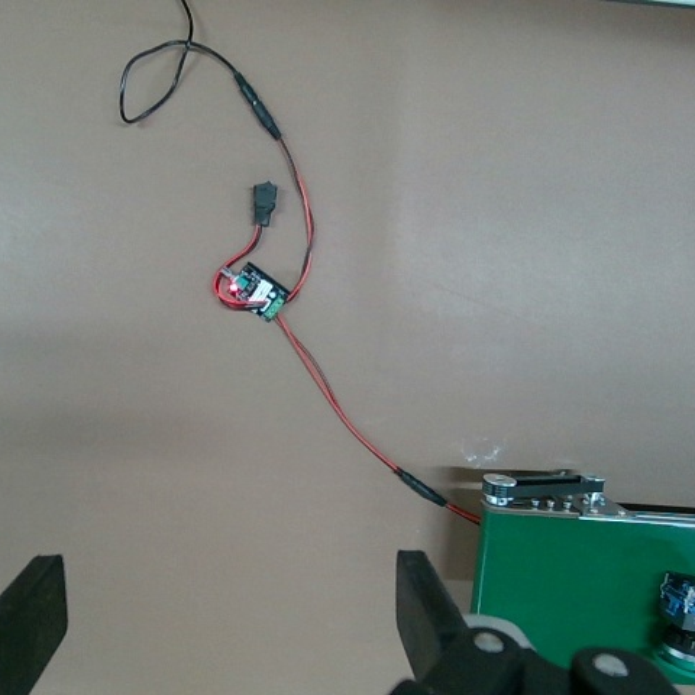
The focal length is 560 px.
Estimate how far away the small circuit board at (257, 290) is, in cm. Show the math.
Physical span ≈ 4.9 cm
Edges: (237, 275), (280, 308)
Span in the image = √((280 − 237)² + (308 − 275)²) = 54 px
Depth = focal length × physical span ÷ span in the image = 560 × 4.9 ÷ 54 = 50.8 cm
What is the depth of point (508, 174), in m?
0.519
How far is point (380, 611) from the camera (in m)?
0.567
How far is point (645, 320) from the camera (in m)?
0.537
